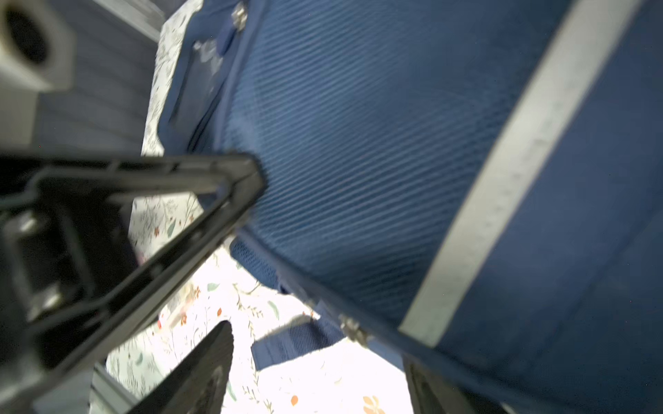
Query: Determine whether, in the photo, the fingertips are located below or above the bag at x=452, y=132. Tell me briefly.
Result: The fingertips appear below the bag at x=452, y=132 in the photo.
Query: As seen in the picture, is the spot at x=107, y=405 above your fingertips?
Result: No.
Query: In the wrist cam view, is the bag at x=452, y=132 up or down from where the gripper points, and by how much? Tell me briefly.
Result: Moving 7.6 cm up aligns it.
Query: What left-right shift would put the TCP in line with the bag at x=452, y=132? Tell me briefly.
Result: Something like 3.4 cm to the right.
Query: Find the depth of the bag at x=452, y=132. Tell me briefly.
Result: It's about 5.7 cm away.
